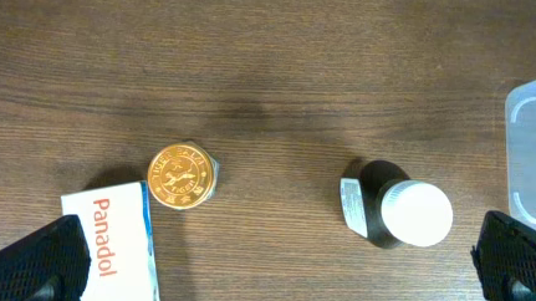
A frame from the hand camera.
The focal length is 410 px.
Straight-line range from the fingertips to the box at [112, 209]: 19.9 cm.
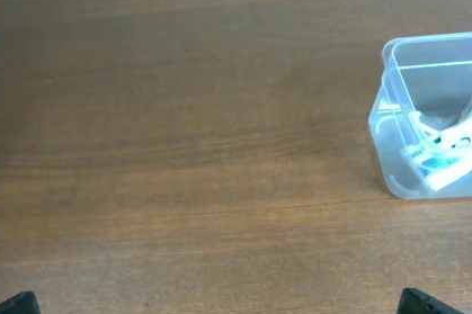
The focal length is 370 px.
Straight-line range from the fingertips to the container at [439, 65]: 37.3 cm.
